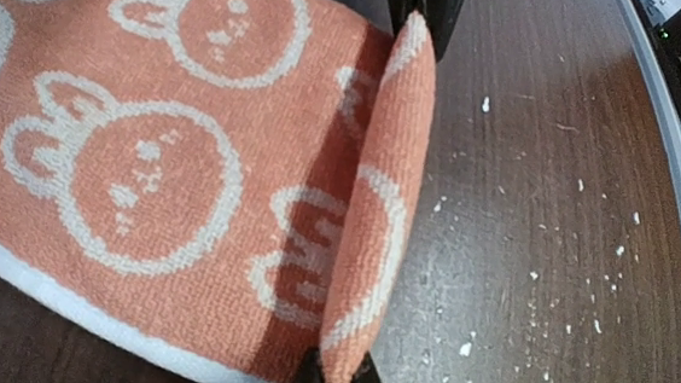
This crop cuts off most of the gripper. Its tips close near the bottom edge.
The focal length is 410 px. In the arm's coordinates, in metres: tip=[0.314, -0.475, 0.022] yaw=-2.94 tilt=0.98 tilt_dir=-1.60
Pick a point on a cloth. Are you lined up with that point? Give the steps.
Cloth: pixel (181, 143)
Going straight down, the gripper lands at: (325, 366)
Error right in the image ~ -0.045 m
Error up in the image ~ 0.053 m
Image right, in the arm's axes = (cos(yaw), sin(yaw)) = (cos(-2.94), sin(-2.94)) = (-0.980, -0.200)
Image up, in the arm's axes = (-sin(yaw), cos(yaw)) = (0.200, -0.980)
Move = error right * image right + error up * image up = -0.045 * (-0.980, -0.200) + 0.053 * (0.200, -0.980) = (0.055, -0.043) m
New position = tip + move = (0.314, -0.475) + (0.055, -0.043) = (0.369, -0.518) m
Distance to move = sqrt(0.055**2 + (-0.043)**2) = 0.070 m
Lined up (within 0.02 m)? 0.070 >= 0.02, so no
